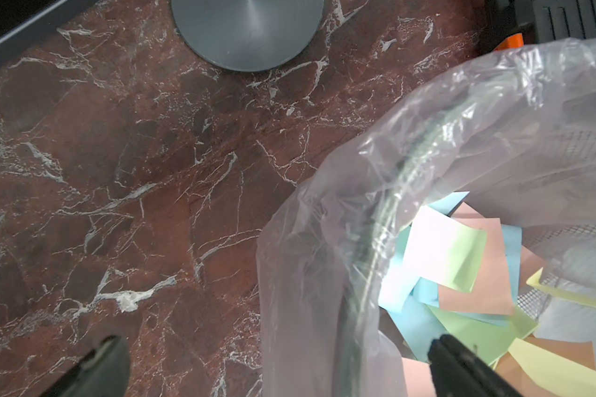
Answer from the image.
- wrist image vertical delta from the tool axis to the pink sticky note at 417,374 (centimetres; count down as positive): 15.2
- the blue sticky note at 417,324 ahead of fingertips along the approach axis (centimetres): 12.1
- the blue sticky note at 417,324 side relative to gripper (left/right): right
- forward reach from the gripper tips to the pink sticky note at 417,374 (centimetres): 8.6
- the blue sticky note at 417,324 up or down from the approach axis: down
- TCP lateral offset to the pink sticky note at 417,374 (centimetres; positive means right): 10.7
